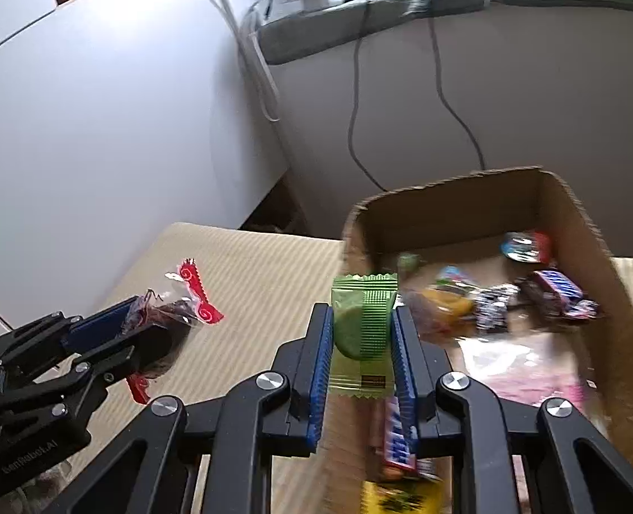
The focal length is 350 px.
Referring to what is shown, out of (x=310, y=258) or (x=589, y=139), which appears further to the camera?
(x=589, y=139)

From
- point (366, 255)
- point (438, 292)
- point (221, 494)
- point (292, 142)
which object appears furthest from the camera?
point (292, 142)

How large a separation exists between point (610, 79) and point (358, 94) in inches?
16.15

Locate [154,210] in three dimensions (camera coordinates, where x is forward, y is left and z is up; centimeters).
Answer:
(50.9, 26.3, 7.0)

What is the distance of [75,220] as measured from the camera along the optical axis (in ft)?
1.301

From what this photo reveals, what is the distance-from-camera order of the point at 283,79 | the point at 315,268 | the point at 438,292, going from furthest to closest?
the point at 283,79
the point at 315,268
the point at 438,292

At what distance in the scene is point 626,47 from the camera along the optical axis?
25.0cm

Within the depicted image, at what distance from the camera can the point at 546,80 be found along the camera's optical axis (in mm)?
359

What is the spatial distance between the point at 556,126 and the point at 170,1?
2.163 ft

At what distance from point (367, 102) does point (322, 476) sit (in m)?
0.532

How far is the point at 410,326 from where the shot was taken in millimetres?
105

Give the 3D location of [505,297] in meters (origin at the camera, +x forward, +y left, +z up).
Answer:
(0.223, -0.136, -0.032)

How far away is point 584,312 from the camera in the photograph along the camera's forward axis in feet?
0.531

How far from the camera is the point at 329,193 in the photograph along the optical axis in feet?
2.428

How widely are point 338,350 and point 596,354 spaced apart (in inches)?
7.12

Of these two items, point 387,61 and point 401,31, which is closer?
point 401,31

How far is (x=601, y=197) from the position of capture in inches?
17.07

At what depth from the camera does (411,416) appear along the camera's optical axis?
0.073 meters

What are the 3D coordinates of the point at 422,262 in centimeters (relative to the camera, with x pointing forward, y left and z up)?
(28.6, -9.0, -0.5)

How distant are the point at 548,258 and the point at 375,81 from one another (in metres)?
0.402

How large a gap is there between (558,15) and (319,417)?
1.671ft

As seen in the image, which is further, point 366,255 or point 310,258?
point 310,258

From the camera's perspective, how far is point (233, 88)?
23.17 inches
